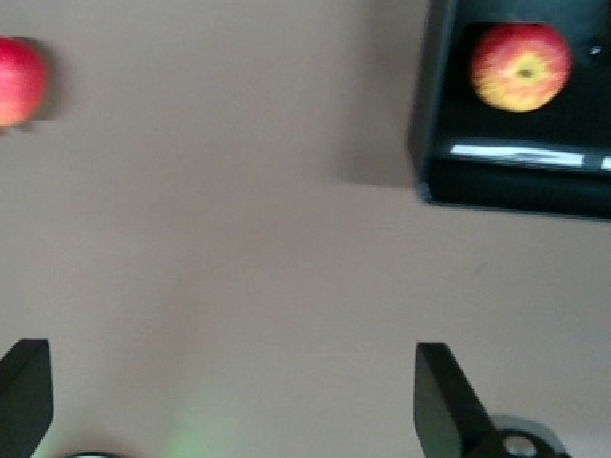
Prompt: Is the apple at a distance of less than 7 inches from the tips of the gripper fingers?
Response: No

